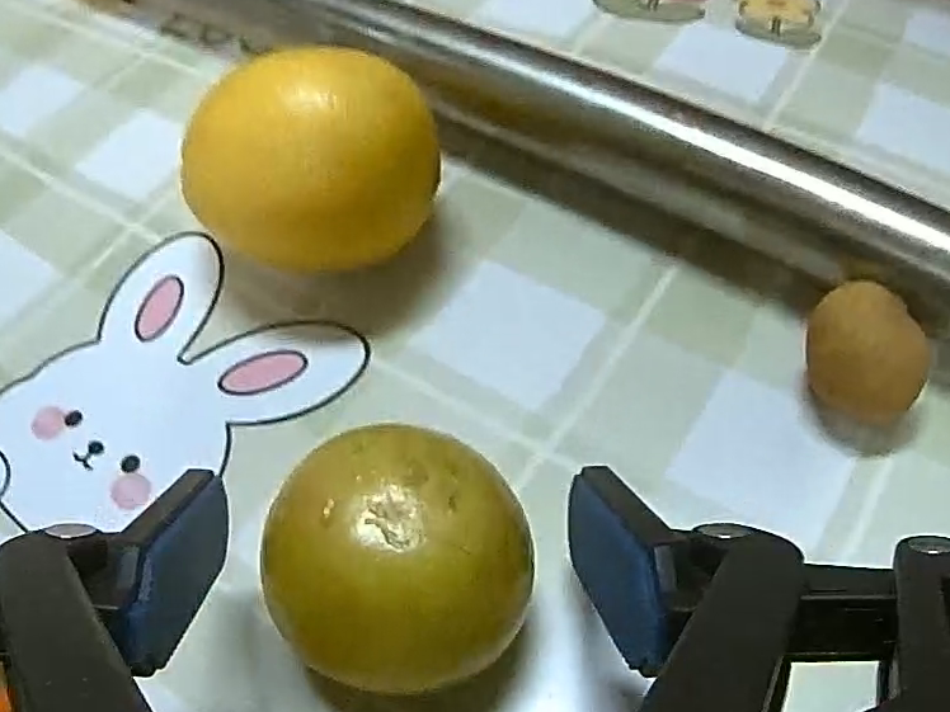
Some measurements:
**How wide is the yellow-green fruit at (399, 561), for grasping purposes? Round it. Say it as you would aloud.**
five centimetres

**Estimate how far from the lens the yellow-green fruit at (399, 561) is. Round it. Say it as you would aloud.**
fourteen centimetres

**How wide is the lemon, for grasping purposes? Round it. Say it as you would aloud.**
six centimetres

**depth check: the small brown fruit at (866, 352) vs the lemon, which is farther**
the lemon

**Depth reading at the printed bunny? Round it. Say it as you would aloud.**
twenty-two centimetres

**How far away does the metal pole sit from the point where this was shot? Round it. Say it as you would aloud.**
twenty centimetres

